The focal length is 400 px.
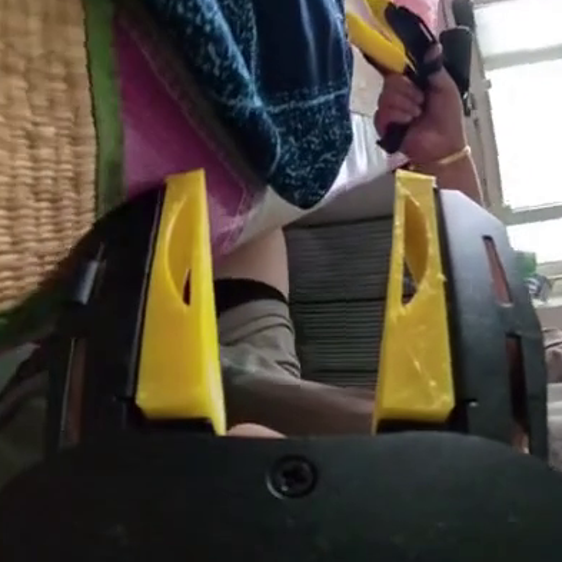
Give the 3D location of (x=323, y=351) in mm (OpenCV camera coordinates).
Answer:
(219, 370, 2125)

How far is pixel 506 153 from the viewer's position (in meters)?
1.687

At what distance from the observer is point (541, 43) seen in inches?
55.45

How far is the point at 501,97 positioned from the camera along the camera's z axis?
1.595 metres

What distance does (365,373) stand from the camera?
6.874 feet

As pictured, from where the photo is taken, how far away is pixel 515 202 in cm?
175.3

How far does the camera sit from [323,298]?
78.84 inches

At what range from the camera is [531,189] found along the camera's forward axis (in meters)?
1.709

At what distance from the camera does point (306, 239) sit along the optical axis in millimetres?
1944

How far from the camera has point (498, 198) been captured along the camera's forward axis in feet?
5.650
